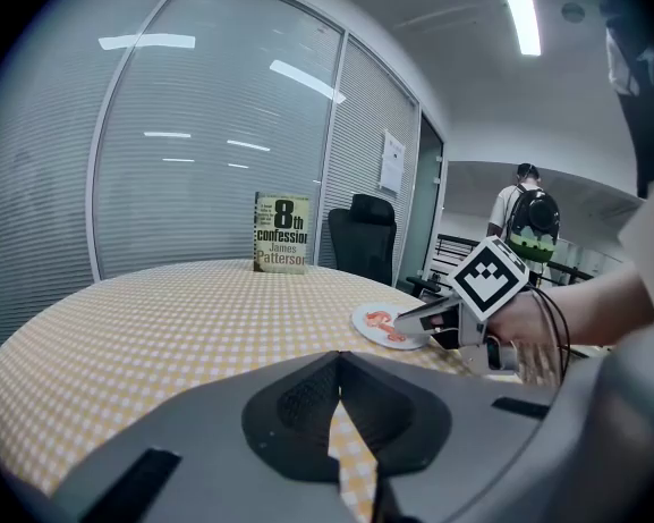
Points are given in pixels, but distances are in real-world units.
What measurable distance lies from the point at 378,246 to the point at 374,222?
0.16 meters

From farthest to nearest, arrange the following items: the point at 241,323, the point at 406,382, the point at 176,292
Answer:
1. the point at 176,292
2. the point at 241,323
3. the point at 406,382

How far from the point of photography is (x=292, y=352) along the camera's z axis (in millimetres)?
222

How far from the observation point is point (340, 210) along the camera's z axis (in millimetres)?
999

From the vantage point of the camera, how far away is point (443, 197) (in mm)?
2126

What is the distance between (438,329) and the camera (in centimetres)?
19.8

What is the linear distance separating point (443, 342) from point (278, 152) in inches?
36.89

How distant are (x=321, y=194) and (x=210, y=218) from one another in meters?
0.58

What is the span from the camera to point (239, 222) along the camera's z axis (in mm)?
725

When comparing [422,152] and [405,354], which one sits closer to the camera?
[405,354]

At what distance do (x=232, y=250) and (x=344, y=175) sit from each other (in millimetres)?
777

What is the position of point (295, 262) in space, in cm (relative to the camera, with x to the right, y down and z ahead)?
(-10.2, 0.3, 54.7)

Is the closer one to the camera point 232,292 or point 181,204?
point 232,292

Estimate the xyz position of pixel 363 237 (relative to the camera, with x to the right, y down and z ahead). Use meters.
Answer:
(0.224, -0.149, 1.044)

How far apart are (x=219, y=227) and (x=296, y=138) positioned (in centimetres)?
57.6

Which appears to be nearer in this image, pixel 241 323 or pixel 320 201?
pixel 241 323

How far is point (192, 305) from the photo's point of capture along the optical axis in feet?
0.96

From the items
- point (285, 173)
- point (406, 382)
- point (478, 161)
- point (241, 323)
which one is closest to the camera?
point (406, 382)

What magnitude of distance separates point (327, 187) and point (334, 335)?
0.89 m

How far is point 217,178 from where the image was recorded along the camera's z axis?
617 millimetres

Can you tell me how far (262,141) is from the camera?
681 millimetres

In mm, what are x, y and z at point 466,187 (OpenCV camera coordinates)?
(2602, -1423, 2548)

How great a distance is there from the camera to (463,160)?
6.023 feet
